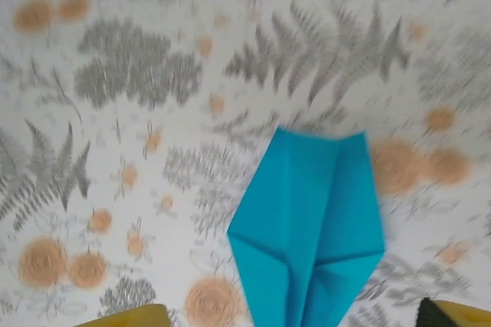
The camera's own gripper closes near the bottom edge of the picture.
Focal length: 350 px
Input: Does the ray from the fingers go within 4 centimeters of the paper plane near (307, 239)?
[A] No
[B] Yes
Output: A
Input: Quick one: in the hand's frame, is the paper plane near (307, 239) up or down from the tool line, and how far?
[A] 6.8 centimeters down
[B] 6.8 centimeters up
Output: A
